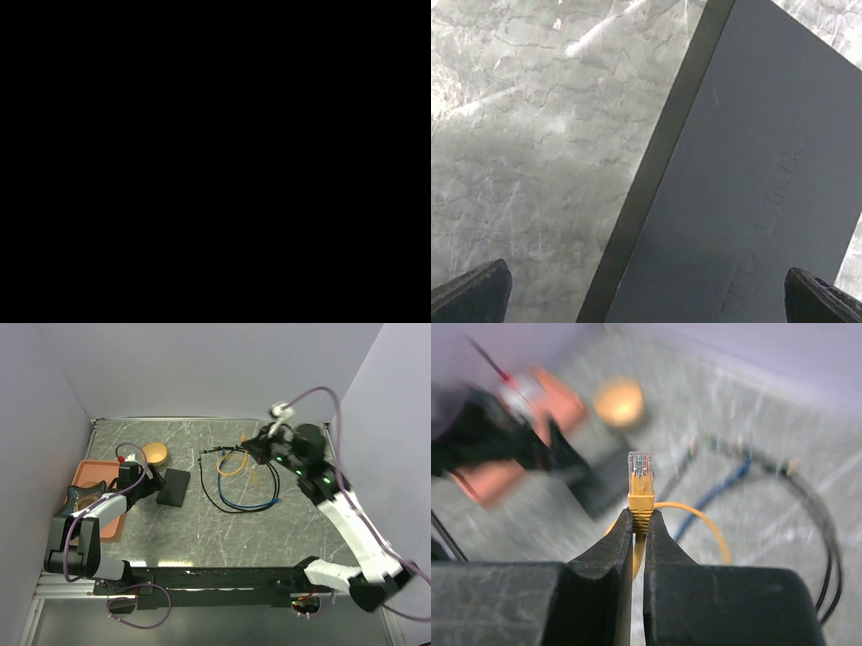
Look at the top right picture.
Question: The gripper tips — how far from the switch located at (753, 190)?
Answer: 67 mm

